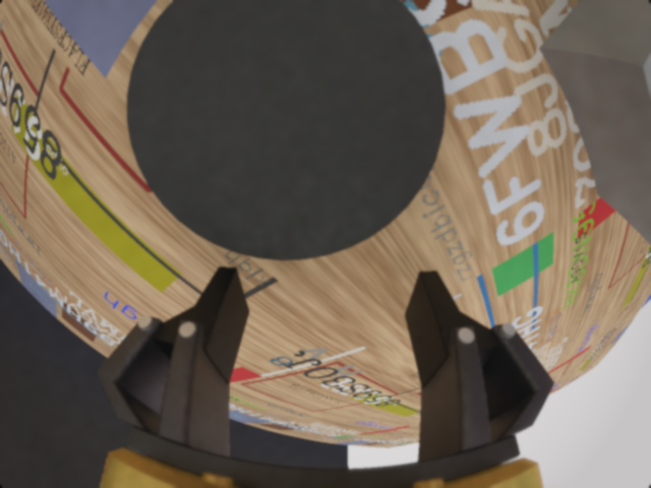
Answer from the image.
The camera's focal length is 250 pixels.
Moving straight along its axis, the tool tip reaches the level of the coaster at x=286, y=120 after 0.7cm.
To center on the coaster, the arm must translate left.
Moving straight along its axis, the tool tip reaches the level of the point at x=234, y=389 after 2.1cm.
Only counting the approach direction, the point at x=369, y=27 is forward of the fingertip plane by 0.6cm.
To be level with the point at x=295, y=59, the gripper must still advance 0.6cm.
